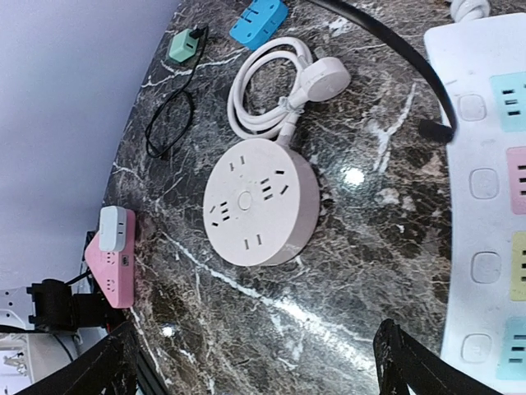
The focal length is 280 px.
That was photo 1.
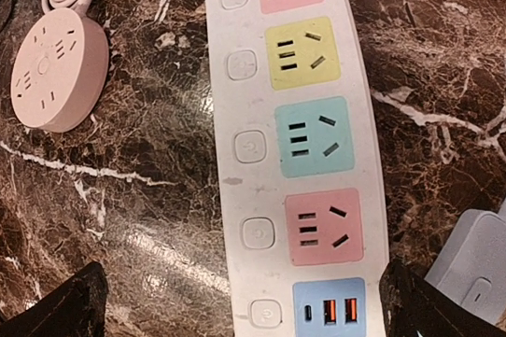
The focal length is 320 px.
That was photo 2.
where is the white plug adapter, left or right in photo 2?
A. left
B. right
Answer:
B. right
